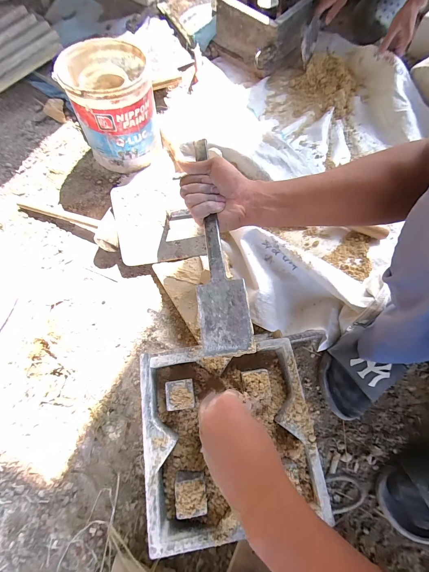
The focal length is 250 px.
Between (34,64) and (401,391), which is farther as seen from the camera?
(34,64)

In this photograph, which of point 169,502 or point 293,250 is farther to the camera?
point 293,250

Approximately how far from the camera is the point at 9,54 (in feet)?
2.151

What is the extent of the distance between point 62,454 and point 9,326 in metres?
0.267

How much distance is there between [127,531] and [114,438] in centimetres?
13.7

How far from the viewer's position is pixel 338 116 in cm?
74.6

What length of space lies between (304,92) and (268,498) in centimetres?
97.3

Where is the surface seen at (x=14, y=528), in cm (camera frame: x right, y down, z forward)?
(-32.4, 39.2, 41.2)

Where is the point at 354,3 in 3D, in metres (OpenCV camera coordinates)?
(0.472, -0.952, 0.858)

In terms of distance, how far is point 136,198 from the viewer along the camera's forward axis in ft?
1.757

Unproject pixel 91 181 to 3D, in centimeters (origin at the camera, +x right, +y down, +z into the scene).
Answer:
(-30.6, -26.1, 63.6)

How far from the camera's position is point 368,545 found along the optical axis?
42.6 cm

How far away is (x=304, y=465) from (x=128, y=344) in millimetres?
361

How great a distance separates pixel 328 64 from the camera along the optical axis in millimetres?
780

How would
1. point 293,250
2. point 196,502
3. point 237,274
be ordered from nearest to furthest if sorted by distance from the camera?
point 196,502 → point 293,250 → point 237,274

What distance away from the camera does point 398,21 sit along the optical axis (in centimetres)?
70.9

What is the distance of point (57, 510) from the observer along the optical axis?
0.421m

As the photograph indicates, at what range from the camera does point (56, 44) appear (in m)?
0.678

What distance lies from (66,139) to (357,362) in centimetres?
86.0

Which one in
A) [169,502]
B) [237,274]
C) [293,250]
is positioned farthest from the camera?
[237,274]

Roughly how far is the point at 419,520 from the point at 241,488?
0.406 m

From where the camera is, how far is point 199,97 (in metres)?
0.737
